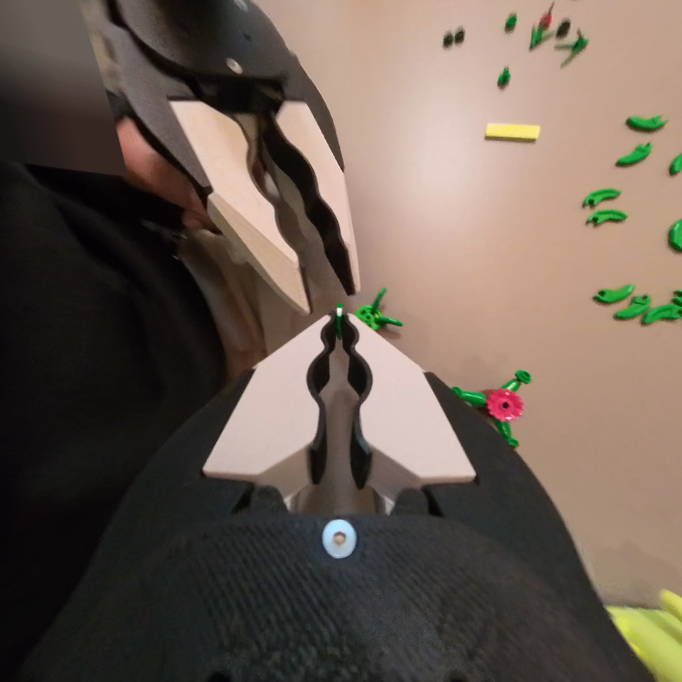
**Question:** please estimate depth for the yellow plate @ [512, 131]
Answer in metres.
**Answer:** 0.190

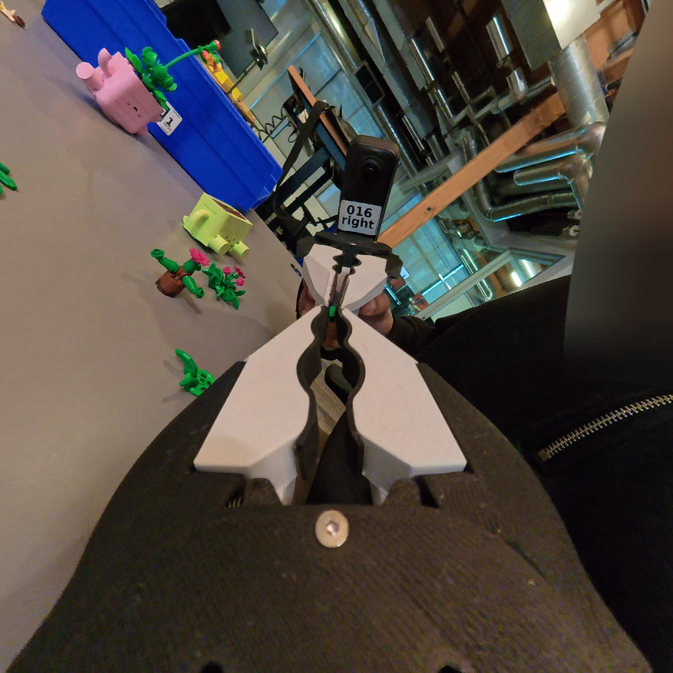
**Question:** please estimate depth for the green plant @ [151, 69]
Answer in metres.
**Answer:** 0.289

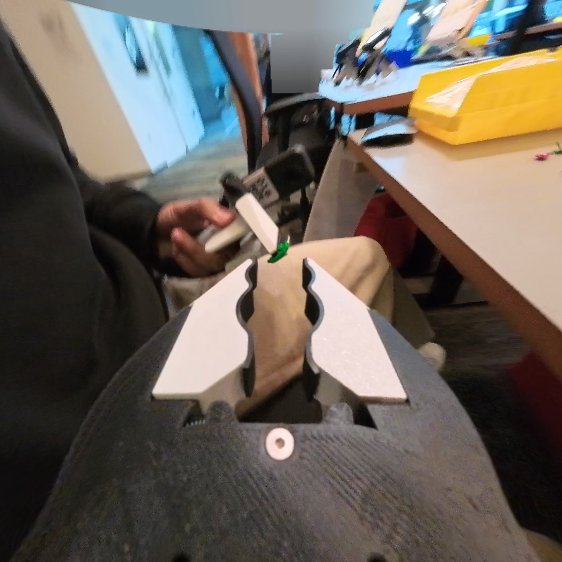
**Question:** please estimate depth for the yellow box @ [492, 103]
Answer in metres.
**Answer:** 0.394

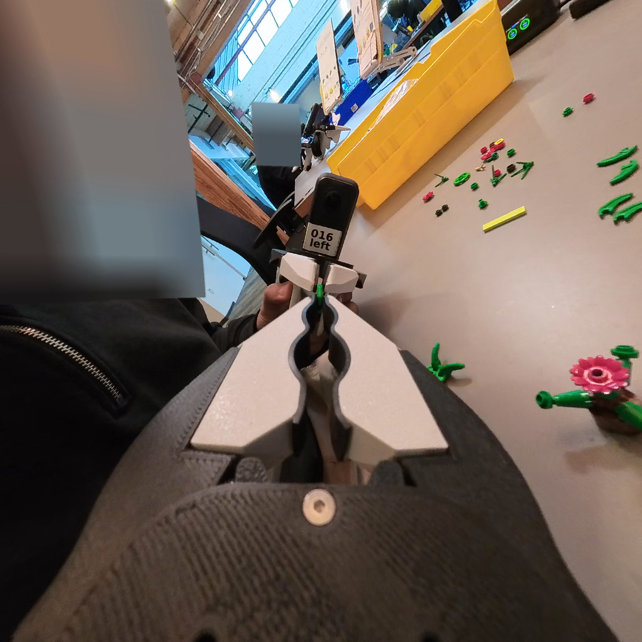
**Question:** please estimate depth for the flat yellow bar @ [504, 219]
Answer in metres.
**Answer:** 0.232

